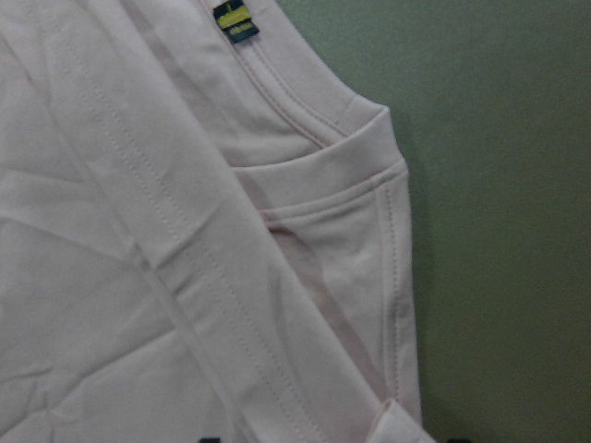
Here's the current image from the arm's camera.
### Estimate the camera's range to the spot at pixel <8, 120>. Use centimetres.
16.3 cm

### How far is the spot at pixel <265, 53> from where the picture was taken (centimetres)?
15.8 cm

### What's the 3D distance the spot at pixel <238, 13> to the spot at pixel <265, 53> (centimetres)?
1.8 cm

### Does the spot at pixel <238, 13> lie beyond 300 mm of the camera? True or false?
false

